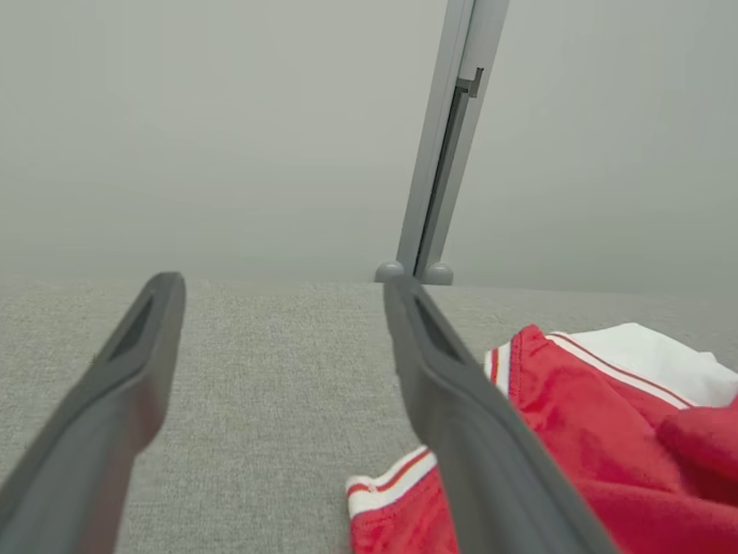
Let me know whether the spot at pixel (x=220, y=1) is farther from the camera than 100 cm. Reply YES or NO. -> NO
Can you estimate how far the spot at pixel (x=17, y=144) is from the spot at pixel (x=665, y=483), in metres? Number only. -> 0.660
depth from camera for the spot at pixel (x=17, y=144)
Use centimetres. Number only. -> 55.0
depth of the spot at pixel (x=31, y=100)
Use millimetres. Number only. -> 531
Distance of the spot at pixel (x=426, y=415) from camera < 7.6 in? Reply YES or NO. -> YES
